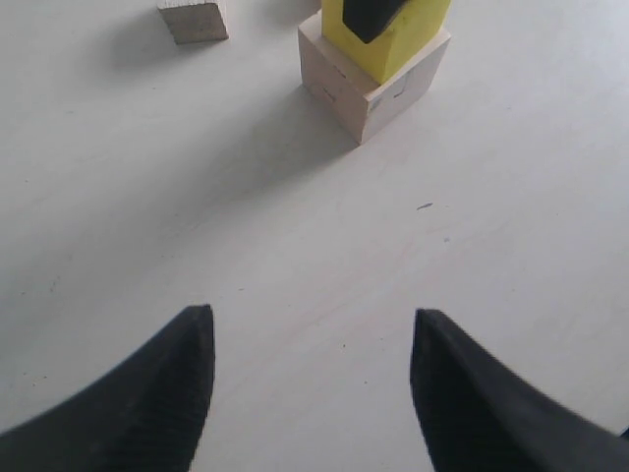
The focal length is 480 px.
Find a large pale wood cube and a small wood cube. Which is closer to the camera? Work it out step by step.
Large pale wood cube: at (366, 105), depth ≈ 34.7 cm
Small wood cube: at (193, 20), depth ≈ 41.4 cm
Comparison: 34.7 < 41.4
Answer: large pale wood cube
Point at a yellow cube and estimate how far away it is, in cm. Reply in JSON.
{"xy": [418, 22], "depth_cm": 30.2}
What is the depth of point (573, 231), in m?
0.393
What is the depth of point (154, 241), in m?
0.399
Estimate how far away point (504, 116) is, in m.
0.419
